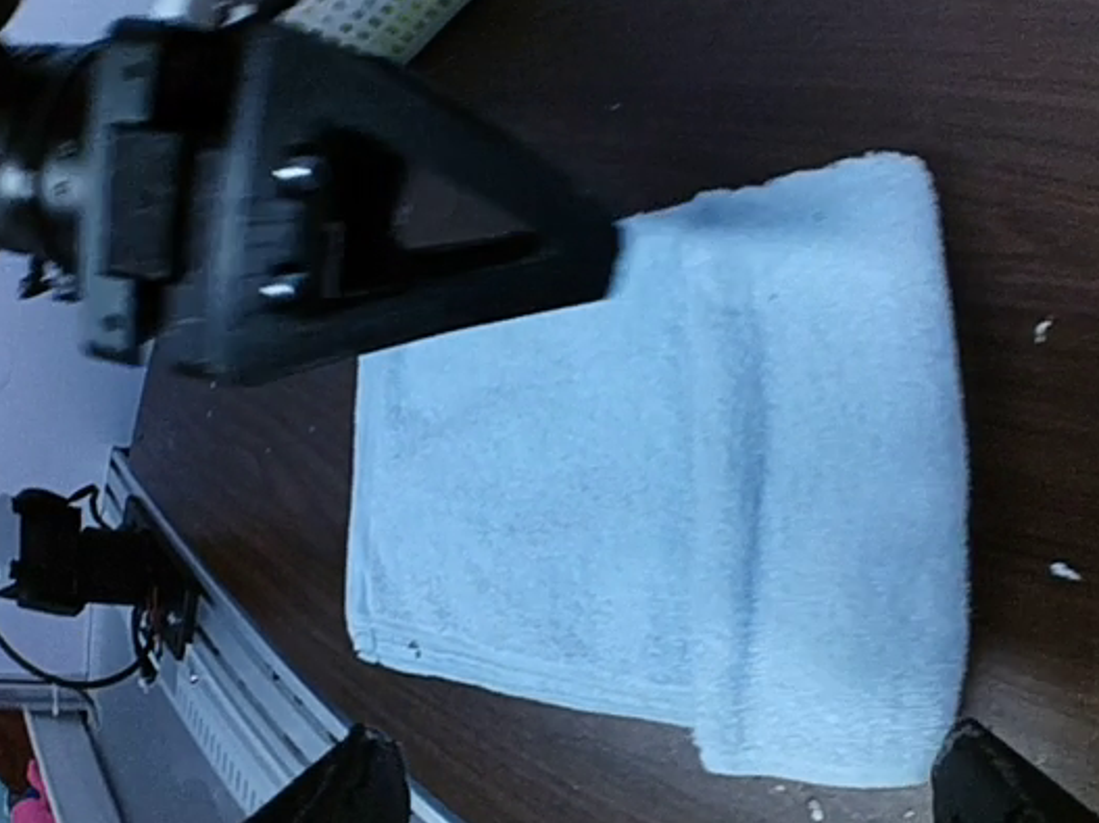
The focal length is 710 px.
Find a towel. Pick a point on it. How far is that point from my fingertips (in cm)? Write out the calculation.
Where the fingertips would meet: pixel (666, 772), depth ≈ 9.2 cm
Towel: pixel (674, 501), depth ≈ 22.1 cm
Ahead = object depth − fingertip depth = 22.1 − 9.2 = 12.9 cm
Right of the fingertips ≈ 0.5 cm
Down from the fingertips ≈ -2.1 cm
Straight-line distance = √(ahead² + right² + down²) = √(12.9² + 0.5² + (-2.1)²) = 13.1 cm
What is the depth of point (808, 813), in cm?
19.1
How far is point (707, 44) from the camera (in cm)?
26.8
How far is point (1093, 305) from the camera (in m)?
0.176
